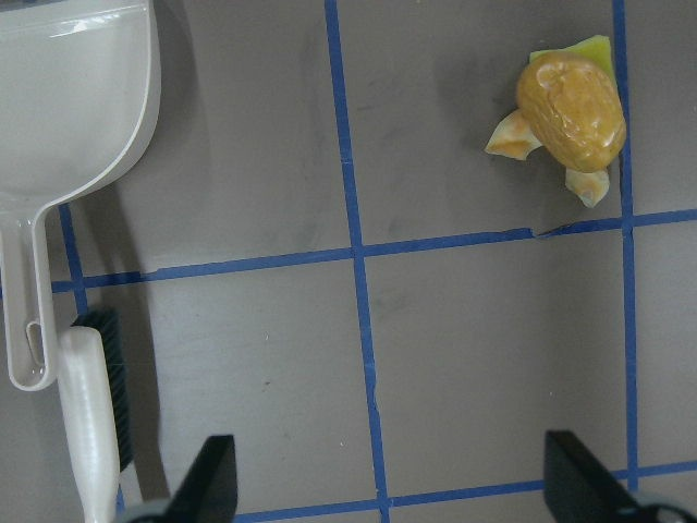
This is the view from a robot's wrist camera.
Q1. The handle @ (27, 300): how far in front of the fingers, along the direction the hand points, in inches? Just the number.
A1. 7.9

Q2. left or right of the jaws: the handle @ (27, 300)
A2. left

